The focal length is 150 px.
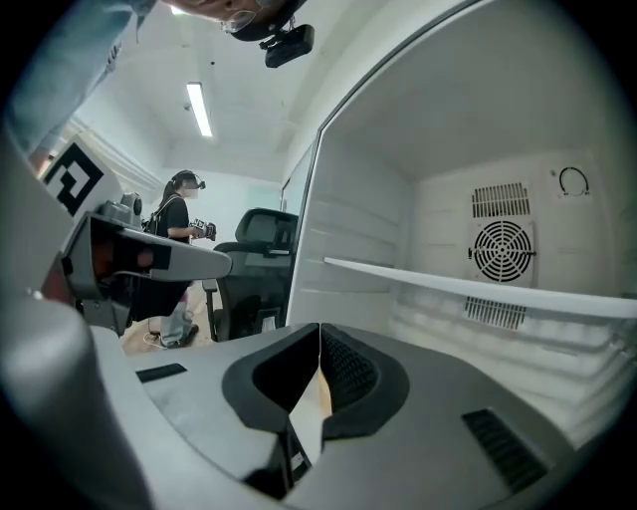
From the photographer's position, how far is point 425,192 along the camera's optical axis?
0.25 metres

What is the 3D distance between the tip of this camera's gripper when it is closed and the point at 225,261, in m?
0.10

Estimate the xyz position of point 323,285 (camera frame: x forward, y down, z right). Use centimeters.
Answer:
(20.9, 4.9, 0.5)

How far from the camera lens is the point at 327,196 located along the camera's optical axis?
0.20m

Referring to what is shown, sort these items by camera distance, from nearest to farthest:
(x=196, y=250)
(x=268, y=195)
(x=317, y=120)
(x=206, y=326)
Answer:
(x=196, y=250) < (x=206, y=326) < (x=317, y=120) < (x=268, y=195)

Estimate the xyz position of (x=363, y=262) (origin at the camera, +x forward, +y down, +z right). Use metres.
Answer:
(0.241, 0.019, 0.071)

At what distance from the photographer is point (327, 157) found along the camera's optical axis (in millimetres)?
204

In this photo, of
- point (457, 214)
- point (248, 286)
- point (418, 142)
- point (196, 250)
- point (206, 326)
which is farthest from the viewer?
point (206, 326)

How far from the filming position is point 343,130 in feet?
0.60

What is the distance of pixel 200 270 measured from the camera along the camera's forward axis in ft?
0.36

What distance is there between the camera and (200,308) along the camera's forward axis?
1617 mm

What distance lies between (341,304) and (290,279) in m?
0.09

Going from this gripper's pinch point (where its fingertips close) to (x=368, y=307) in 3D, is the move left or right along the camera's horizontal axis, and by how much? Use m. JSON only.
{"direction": "right", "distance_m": 0.092}

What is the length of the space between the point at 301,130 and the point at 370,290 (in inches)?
123.48

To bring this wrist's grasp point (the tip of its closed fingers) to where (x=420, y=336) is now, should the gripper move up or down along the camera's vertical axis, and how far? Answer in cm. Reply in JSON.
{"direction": "down", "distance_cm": 9.8}

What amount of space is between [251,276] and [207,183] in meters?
3.56

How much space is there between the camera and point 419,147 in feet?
0.59

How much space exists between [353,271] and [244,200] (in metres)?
3.68

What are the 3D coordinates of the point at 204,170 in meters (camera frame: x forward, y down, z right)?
(2.763, -1.867, -2.692)

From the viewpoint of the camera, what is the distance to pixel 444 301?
196mm

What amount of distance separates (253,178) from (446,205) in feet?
12.73

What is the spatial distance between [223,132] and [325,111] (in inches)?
106.25

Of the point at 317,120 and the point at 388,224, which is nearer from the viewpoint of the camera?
the point at 388,224

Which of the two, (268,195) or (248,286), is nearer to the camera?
(248,286)

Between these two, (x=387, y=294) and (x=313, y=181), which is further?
(x=387, y=294)

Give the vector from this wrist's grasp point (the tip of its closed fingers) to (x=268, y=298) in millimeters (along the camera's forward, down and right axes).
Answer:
(625, 190, -259)

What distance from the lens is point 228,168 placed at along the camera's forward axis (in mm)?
2972
